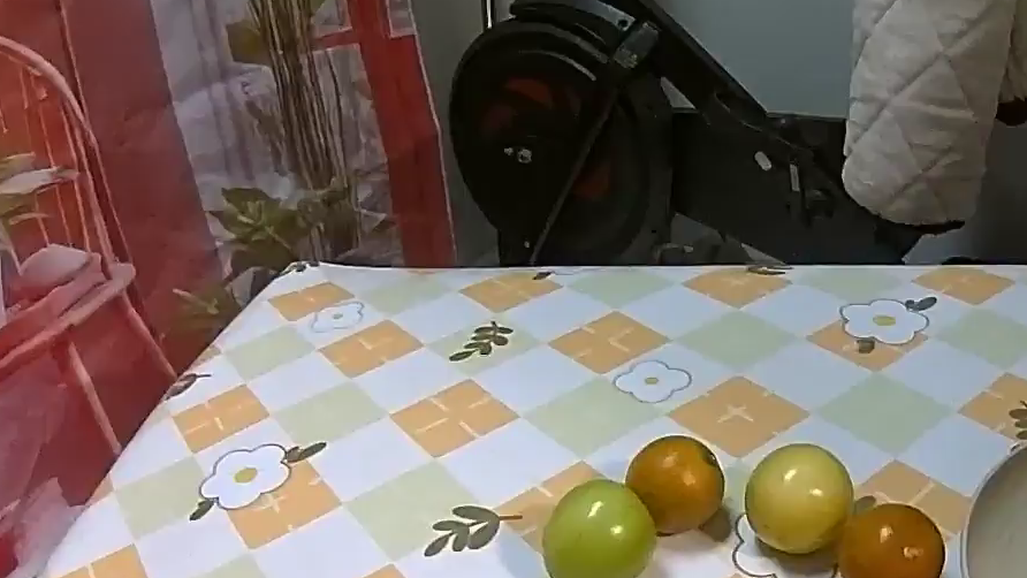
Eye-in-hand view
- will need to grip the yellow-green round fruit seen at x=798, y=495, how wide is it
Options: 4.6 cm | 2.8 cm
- 4.6 cm
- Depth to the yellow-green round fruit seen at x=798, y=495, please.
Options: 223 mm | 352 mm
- 352 mm
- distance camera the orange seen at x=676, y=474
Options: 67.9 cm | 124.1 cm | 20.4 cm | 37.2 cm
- 37.2 cm
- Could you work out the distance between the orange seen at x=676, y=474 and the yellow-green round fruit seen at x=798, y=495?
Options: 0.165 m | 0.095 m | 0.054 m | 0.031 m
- 0.054 m
